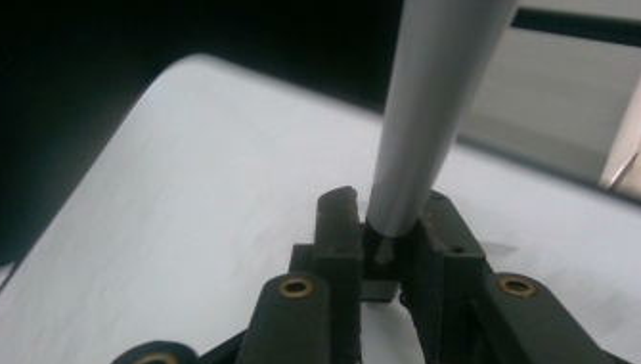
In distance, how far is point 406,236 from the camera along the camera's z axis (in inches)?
3.39

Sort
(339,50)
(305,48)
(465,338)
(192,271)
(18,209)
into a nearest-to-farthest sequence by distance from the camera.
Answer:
(465,338)
(192,271)
(18,209)
(305,48)
(339,50)

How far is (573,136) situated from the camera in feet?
4.223

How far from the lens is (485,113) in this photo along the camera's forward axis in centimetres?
147.3

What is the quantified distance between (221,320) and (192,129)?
0.091 meters

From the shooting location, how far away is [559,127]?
51.23 inches

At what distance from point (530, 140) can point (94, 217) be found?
145.4 cm

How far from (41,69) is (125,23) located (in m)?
0.163

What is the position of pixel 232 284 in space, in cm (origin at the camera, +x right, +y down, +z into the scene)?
(-3.0, 3.5, 14.4)

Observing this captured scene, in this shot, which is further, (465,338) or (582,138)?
(582,138)

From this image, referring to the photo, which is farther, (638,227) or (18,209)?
(18,209)

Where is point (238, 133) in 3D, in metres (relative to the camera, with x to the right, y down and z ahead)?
(-0.034, -0.020, 0.175)

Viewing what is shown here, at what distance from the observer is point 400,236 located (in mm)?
86

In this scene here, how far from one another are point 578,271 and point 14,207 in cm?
58.8

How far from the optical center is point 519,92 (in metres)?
1.355

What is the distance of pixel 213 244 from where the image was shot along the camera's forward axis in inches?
6.14

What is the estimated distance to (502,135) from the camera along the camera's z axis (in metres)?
1.455
